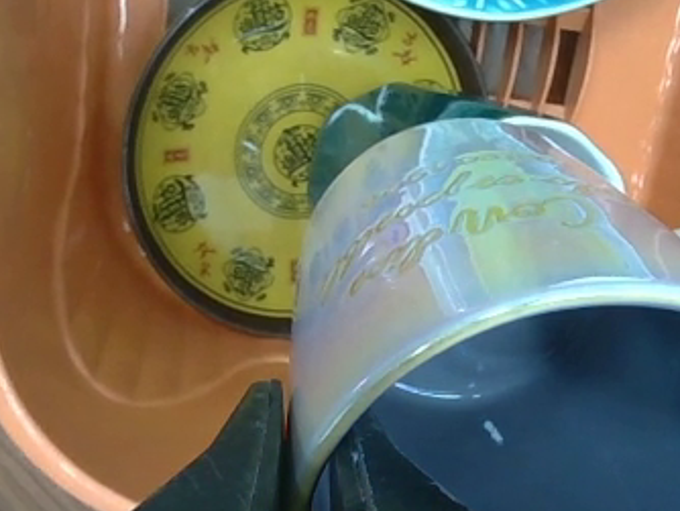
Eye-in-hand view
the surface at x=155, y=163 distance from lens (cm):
30.6
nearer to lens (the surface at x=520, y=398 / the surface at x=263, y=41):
surface at x=520, y=398
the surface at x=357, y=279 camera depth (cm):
13.1
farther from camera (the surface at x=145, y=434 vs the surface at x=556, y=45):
surface at x=556, y=45
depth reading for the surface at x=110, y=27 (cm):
30.6
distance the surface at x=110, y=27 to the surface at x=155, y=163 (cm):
5.4
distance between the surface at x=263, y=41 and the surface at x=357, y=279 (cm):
19.8
